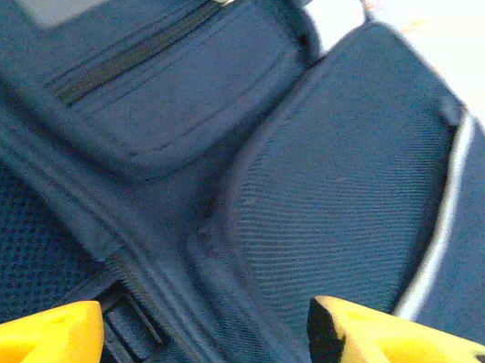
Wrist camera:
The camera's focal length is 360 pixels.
Between the zipper teeth at (111, 69) and the bag at (187, 169), my fingertips are closest to the bag.
